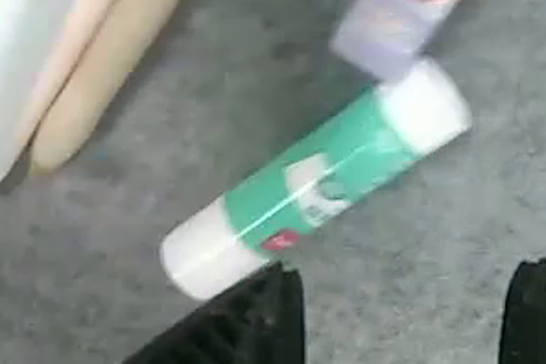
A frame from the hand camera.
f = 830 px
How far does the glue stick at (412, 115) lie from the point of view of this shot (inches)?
7.0 in

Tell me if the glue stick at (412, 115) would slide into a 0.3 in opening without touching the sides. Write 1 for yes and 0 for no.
0

